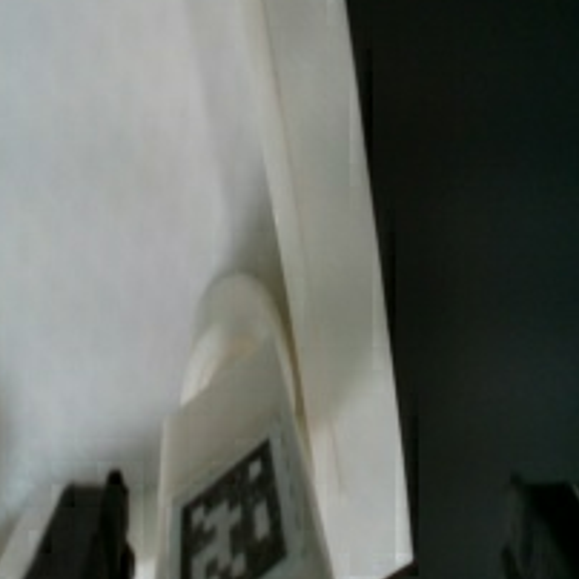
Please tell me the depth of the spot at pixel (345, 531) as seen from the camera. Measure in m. Its depth is about 0.142 meters.
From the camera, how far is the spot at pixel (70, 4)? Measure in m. Approximately 0.134 meters.
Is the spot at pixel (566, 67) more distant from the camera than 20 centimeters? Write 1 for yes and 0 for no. 0
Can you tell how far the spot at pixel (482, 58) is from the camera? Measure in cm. I'd estimate 15.1 centimeters.
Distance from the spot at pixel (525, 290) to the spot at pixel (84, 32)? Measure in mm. It comes to 157 millimeters.
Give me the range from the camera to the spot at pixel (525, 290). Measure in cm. Maybe 16.7 centimeters.
